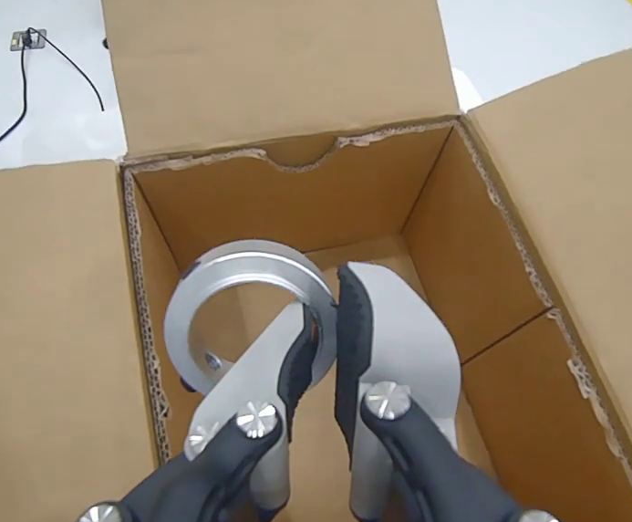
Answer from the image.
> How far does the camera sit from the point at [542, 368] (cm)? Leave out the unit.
26.5
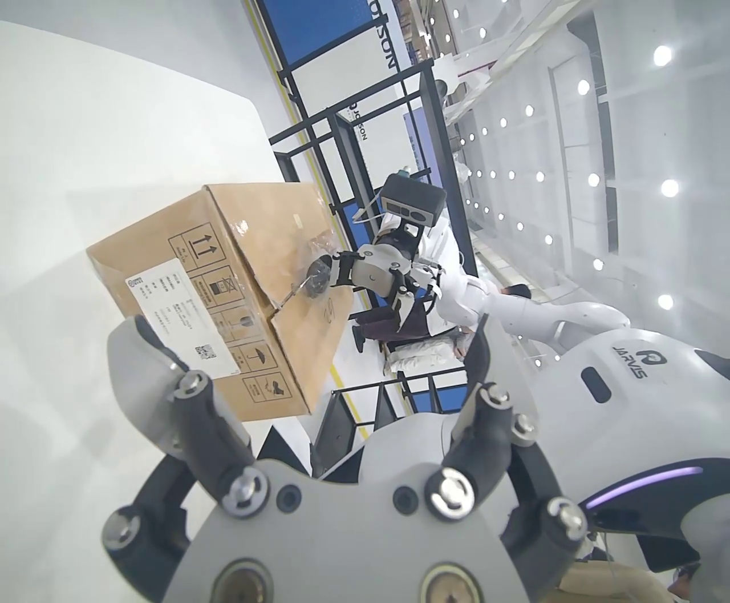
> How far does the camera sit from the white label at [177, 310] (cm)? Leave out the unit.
26.4
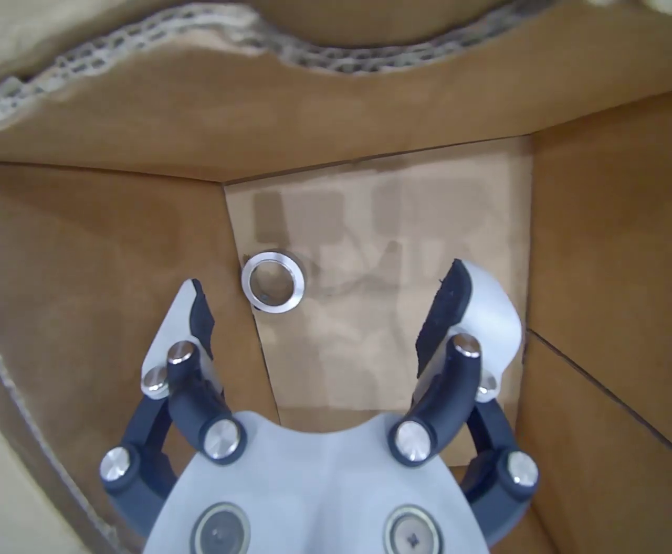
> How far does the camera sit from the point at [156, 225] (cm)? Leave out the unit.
12.4
